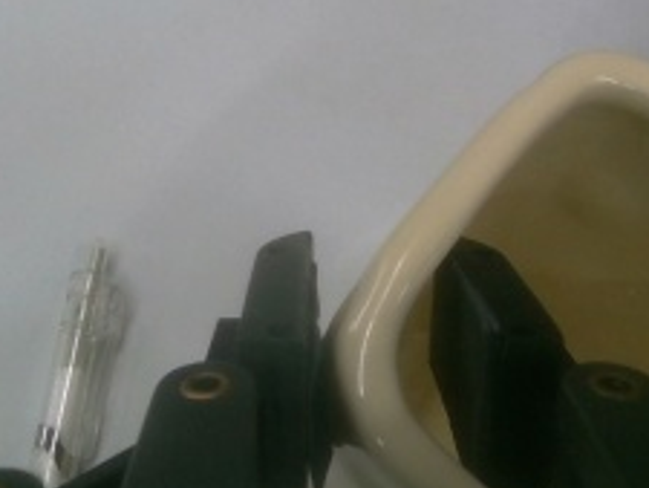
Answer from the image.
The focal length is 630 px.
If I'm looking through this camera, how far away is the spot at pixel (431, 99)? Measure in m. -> 0.237 m
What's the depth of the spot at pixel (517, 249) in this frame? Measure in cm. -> 14.5 cm
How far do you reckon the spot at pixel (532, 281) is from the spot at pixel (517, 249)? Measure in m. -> 0.013 m
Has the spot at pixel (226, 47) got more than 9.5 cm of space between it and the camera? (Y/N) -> Y
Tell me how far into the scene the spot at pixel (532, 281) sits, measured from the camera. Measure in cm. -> 15.4 cm
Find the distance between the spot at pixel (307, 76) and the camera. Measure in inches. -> 9.1 in
